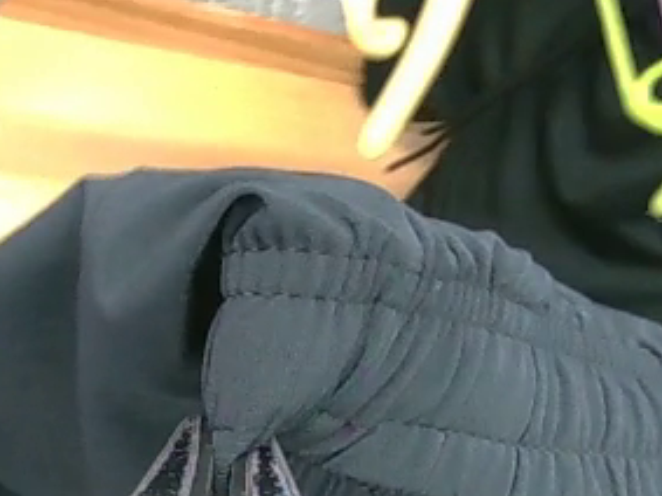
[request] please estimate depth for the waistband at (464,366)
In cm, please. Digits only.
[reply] 15.7
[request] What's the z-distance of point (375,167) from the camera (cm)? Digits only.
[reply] 84.5
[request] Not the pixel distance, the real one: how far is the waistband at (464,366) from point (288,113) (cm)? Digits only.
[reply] 66.6
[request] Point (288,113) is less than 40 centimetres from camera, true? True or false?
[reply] false
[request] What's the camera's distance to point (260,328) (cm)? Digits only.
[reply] 13.6
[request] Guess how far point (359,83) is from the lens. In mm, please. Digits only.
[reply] 864
